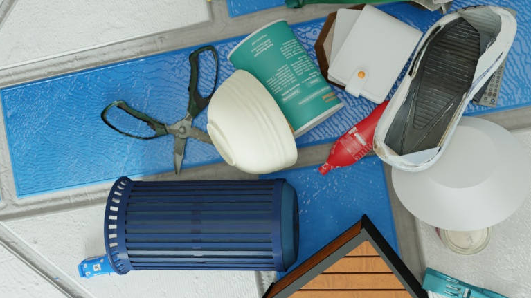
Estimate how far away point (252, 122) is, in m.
0.824
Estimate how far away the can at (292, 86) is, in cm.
88.3
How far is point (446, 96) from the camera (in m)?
0.811
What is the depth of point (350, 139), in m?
0.870
